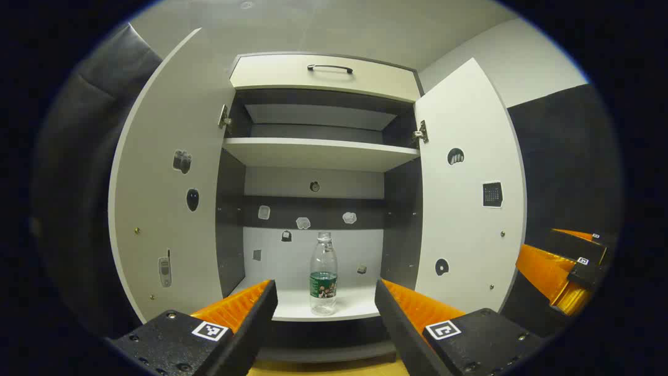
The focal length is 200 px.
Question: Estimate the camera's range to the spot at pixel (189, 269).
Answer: 222 millimetres

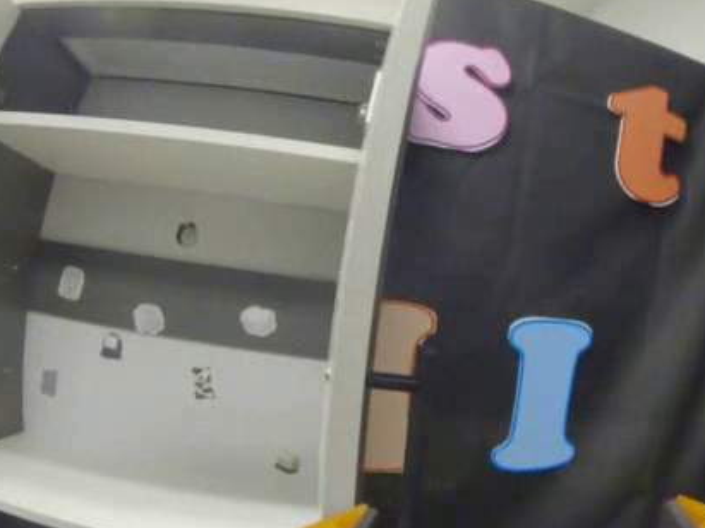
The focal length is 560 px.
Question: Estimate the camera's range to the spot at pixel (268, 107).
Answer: 793 millimetres

